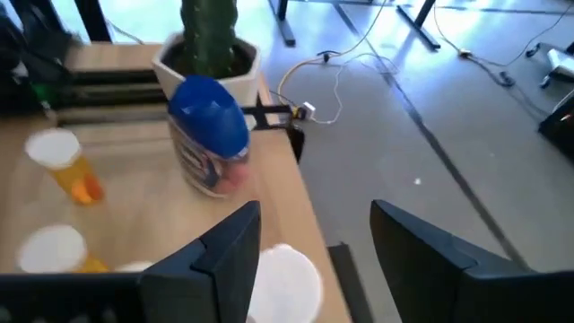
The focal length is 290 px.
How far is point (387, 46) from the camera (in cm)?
252.0
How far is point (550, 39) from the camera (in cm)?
295.7
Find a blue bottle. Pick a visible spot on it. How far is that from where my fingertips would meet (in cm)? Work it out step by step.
Where the fingertips would meet: at (321, 211), depth ≈ 10.9 cm
Blue bottle: at (208, 126), depth ≈ 19.0 cm
Forward = object depth − fingertip depth = 19.0 − 10.9 = 8.1 cm
Right of the fingertips ≈ -6.6 cm
Down from the fingertips ≈ -4.1 cm
Total distance = √(forward² + right² + down²) = √(8.1² + (-6.6)² + (-4.1)²) = 11.2 cm
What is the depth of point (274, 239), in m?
0.24
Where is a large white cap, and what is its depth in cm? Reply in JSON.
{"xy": [52, 252], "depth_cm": 14.9}
